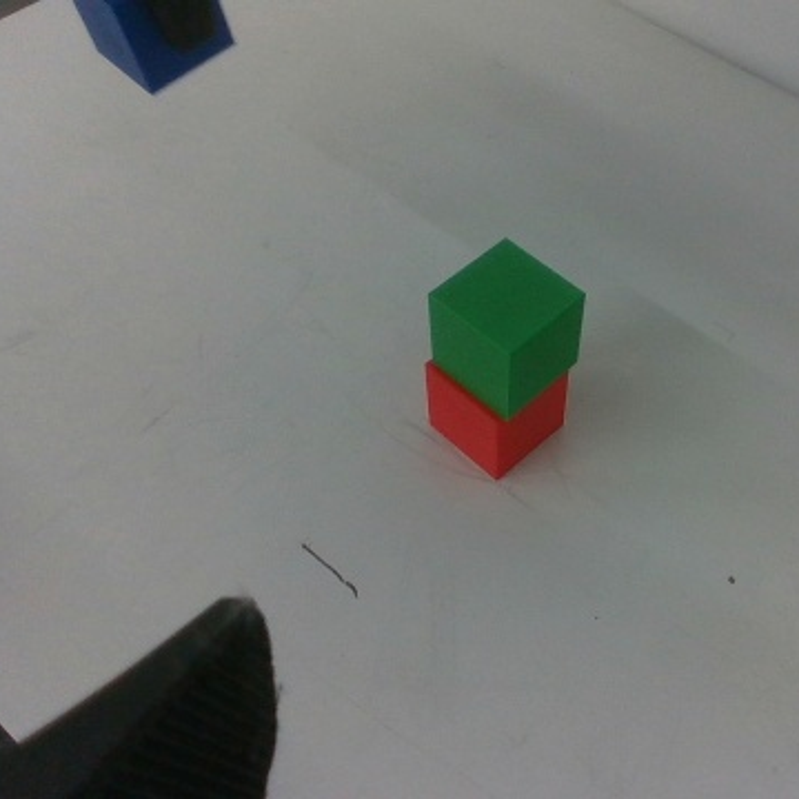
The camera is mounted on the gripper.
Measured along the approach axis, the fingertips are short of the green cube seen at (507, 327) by 12.3in.
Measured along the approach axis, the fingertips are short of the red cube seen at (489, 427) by 13.4in.
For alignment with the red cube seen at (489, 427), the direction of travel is left.
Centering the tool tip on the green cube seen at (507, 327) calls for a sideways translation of 0.6in left.
